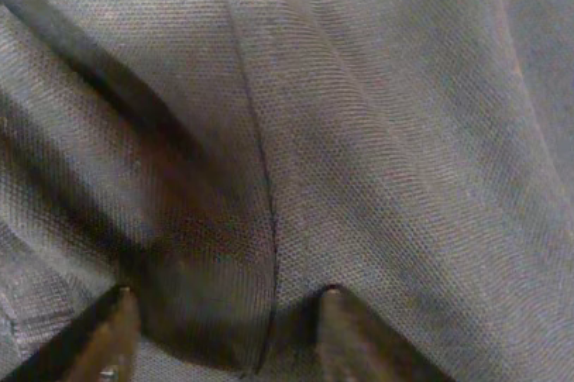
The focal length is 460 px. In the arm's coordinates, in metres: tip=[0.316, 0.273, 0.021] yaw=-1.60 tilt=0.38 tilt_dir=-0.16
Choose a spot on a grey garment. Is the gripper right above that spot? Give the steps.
Grey garment: at (233, 100)
Going straight down, the gripper lands at: (225, 306)
Error right in the picture ≈ 0.001 m
Error up in the picture ≈ 0.043 m
Picture right, in the arm's axes = (cos(yaw), sin(yaw)) = (cos(-1.60), sin(-1.60)) = (-0.029, -1.000)
Picture up, in the arm's axes = (-sin(yaw), cos(yaw)) = (1.000, -0.029)
Move = error right × picture right + error up × picture up = 0.001 × (-0.029, -1.000) + 0.043 × (1.000, -0.029) = (0.043, -0.002) m
New position = tip + move = (0.316, 0.273) + (0.043, -0.002) = (0.359, 0.271) m
Distance to move = √(0.043² + (-0.002)²) = 0.043 m
Lined up (within 0.02 m)? 0.043 ≥ 0.02, so no
